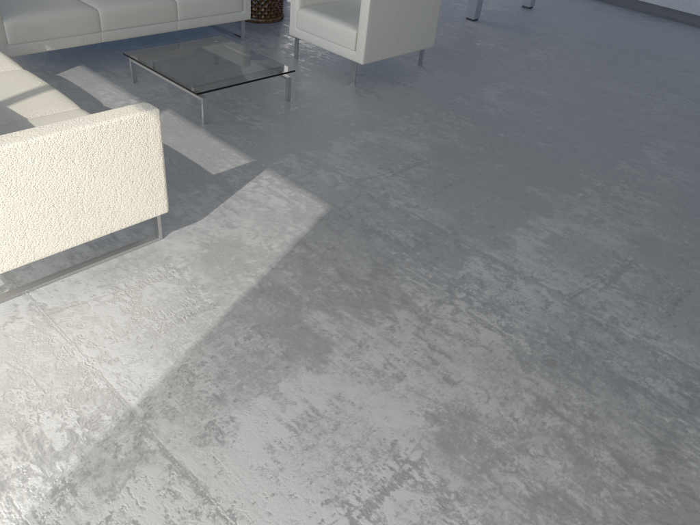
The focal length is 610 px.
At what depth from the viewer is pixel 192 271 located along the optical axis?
93.8 inches

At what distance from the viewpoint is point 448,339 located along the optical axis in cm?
221

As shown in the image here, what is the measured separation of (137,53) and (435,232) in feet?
7.42

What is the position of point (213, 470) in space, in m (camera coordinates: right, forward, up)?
(-0.38, 1.68, -0.58)

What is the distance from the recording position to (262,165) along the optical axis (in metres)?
3.14

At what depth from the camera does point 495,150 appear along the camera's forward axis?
3569 mm

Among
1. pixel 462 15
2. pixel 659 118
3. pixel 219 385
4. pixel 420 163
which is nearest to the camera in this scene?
pixel 219 385

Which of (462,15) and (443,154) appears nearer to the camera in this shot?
(443,154)

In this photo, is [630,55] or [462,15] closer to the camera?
[630,55]

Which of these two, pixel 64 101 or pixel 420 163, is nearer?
pixel 64 101

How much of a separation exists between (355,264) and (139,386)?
1.00 m

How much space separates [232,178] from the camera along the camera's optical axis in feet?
9.85

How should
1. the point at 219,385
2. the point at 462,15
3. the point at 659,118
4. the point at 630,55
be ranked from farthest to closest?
the point at 462,15 → the point at 630,55 → the point at 659,118 → the point at 219,385

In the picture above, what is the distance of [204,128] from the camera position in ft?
11.2

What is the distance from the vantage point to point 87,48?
14.0 ft

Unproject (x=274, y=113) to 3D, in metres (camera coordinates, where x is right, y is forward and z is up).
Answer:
(-0.46, 3.68, 0.90)

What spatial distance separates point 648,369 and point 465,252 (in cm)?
86

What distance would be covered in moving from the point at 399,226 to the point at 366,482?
136cm

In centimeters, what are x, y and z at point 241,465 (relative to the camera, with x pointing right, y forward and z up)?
(-30, 171, -57)

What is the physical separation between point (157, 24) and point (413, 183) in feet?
7.51

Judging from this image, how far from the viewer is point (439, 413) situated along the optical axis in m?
1.93

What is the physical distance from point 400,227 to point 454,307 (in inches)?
22.7

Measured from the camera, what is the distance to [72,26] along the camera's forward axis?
3.74 m
